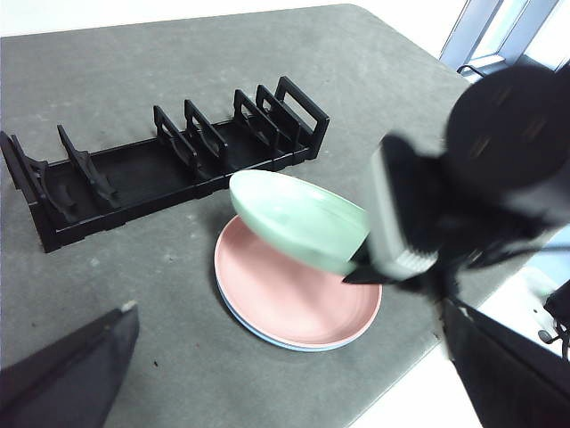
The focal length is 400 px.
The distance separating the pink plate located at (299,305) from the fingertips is 35 cm.
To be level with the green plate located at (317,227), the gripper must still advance 30 cm.
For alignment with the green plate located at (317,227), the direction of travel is right.
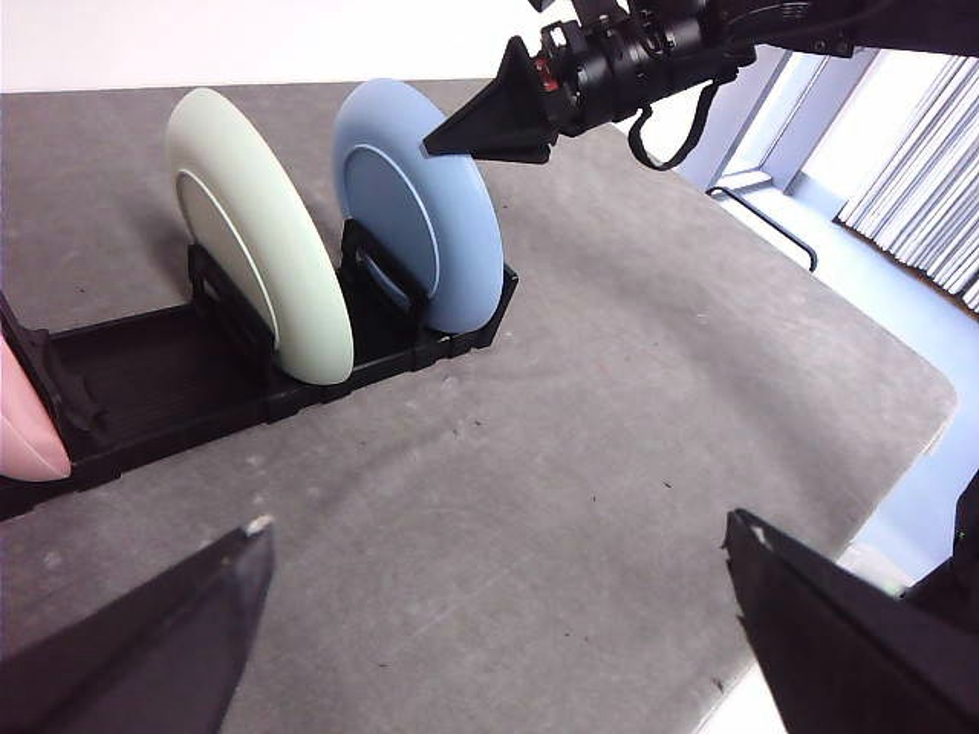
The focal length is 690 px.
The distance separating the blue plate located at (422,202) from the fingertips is 37 cm.
